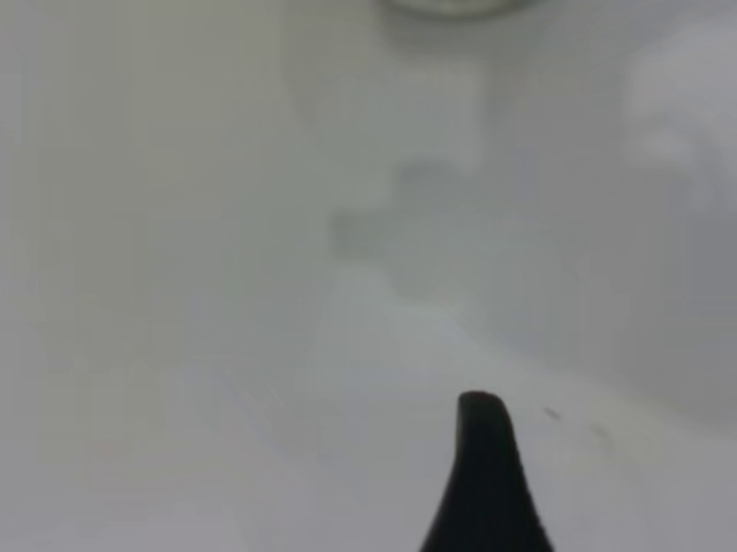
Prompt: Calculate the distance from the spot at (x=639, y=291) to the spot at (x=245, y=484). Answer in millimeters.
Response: 221

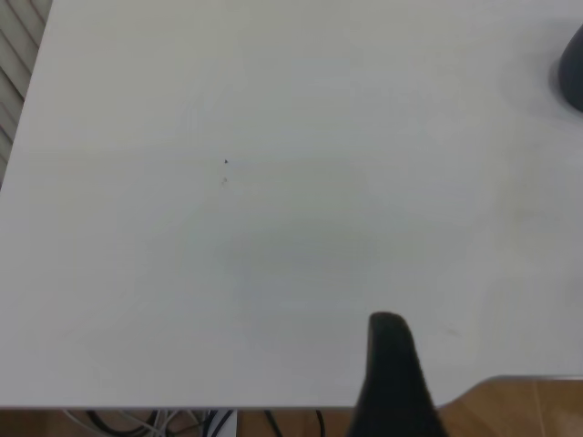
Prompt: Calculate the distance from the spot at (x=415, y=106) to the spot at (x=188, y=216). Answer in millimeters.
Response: 255

